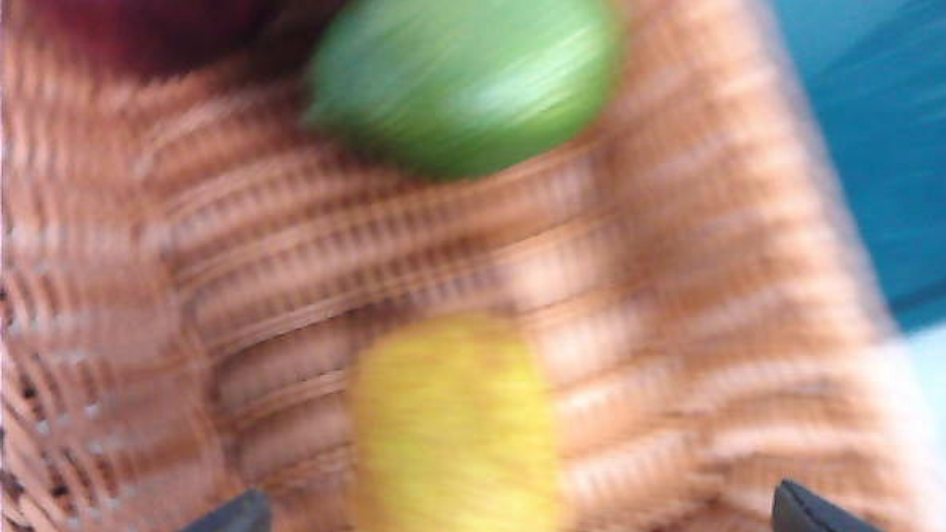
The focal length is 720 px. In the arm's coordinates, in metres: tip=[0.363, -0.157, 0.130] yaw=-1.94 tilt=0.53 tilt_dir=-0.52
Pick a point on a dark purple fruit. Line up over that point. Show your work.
Dark purple fruit: pixel (146, 0)
Going straight down, the gripper lands at: (510, 489)
Offset right in the image ≈ -0.087 m
Offset up in the image ≈ 0.114 m
Image right, in the arm's axes = (cos(yaw), sin(yaw)) = (cos(-1.94), sin(-1.94)) = (-0.361, -0.933)
Image up, in the arm's axes = (-sin(yaw), cos(yaw)) = (0.933, -0.361)
Move = offset right × image right + offset up × image up = -0.087 × (-0.361, -0.933) + 0.114 × (0.933, -0.361) = (0.138, 0.040) m
Target = tip + move = (0.363, -0.157) + (0.138, 0.040) = (0.501, -0.117) m
Distance to move = √(0.138² + 0.040²) = 0.144 m
Lined up already (within 0.02 m)? 0.144 ≥ 0.02, so no
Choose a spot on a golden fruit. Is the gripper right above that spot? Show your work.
Golden fruit: pixel (456, 459)
Going straight down, the gripper lands at: (510, 489)
Offset right in the image ≈ -0.013 m
Offset up in the image ≈ 0.008 m
Image right, in the arm's axes = (cos(yaw), sin(yaw)) = (cos(-1.94), sin(-1.94)) = (-0.361, -0.933)
Image up, in the arm's axes = (-sin(yaw), cos(yaw)) = (0.933, -0.361)
Move = offset right × image right + offset up × image up = -0.013 × (-0.361, -0.933) + 0.008 × (0.933, -0.361) = (0.012, 0.009) m
Target = tip + move = (0.363, -0.157) + (0.012, 0.009) = (0.375, -0.148) m
Distance to move = √(0.012² + 0.009²) = 0.015 m
Lined up (within 0.02 m)? 0.015 < 0.02, so yes
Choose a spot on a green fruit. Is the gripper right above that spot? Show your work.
Green fruit: pixel (466, 58)
Going straight down, the gripper lands at: (510, 489)
Offset right in the image ≈ -0.012 m
Offset up in the image ≈ 0.105 m
Image right, in the arm's axes = (cos(yaw), sin(yaw)) = (cos(-1.94), sin(-1.94)) = (-0.361, -0.933)
Image up, in the arm's axes = (-sin(yaw), cos(yaw)) = (0.933, -0.361)
Move = offset right × image right + offset up × image up = -0.012 × (-0.361, -0.933) + 0.105 × (0.933, -0.361) = (0.102, -0.027) m
Target = tip + move = (0.363, -0.157) + (0.102, -0.027) = (0.465, -0.184) m
Distance to move = √(0.102² + (-0.027)²) = 0.106 m
Lined up (within 0.02 m)? 0.106 ≥ 0.02, so no
